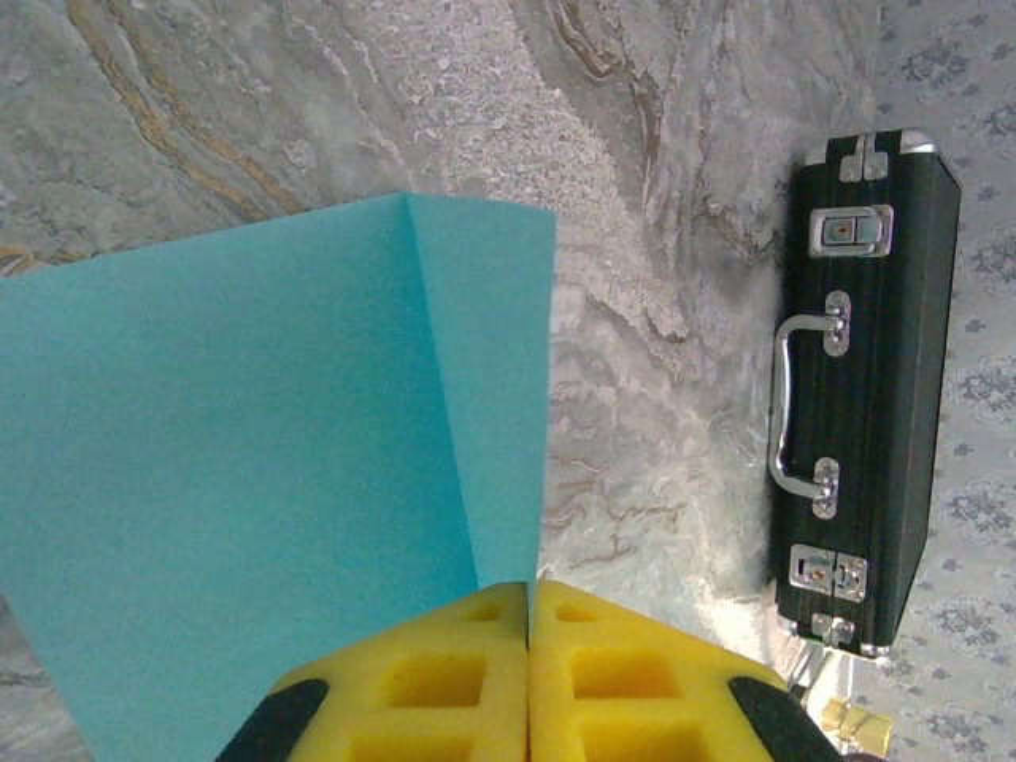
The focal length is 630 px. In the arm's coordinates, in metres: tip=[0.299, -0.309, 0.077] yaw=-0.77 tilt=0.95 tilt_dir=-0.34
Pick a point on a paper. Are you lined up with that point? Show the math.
Paper: pixel (238, 477)
Spot straight below the gripper: (303, 534)
Gap right in the image ≈ -0.013 m
Gap up in the image ≈ 0.014 m
Image right, in the arm's axes = (cos(yaw), sin(yaw)) = (cos(-0.77), sin(-0.77)) = (0.718, -0.696)
Image up, in the arm's axes = (-sin(yaw), cos(yaw)) = (0.696, 0.718)
Move = gap right × image right + gap up × image up = -0.013 × (0.718, -0.696) + 0.014 × (0.696, 0.718) = (0.000, 0.019) m
Goal = tip + move = (0.299, -0.309) + (0.000, 0.019) = (0.299, -0.290) m
Length of the move = √(0.000² + 0.019²) = 0.019 m
Lined up (within 0.02 m)? 0.019 < 0.02, so yes
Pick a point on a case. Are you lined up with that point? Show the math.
Case: pixel (858, 381)
Spot straight below the gripper: (303, 534)
Gap right in the image ≈ 0.309 m
Gap up in the image ≈ 0.009 m
Image right, in the arm's axes = (cos(yaw), sin(yaw)) = (cos(-0.77), sin(-0.77)) = (0.718, -0.696)
Image up, in the arm's axes = (-sin(yaw), cos(yaw)) = (0.696, 0.718)
Move = gap right × image right + gap up × image up = 0.309 × (0.718, -0.696) + 0.009 × (0.696, 0.718) = (0.228, -0.209) m
Goal = tip + move = (0.299, -0.309) + (0.228, -0.209) = (0.527, -0.518) m
Length of the move = √(0.228² + (-0.209)²) = 0.309 m
Lined up (within 0.02 m)? 0.309 ≥ 0.02, so no
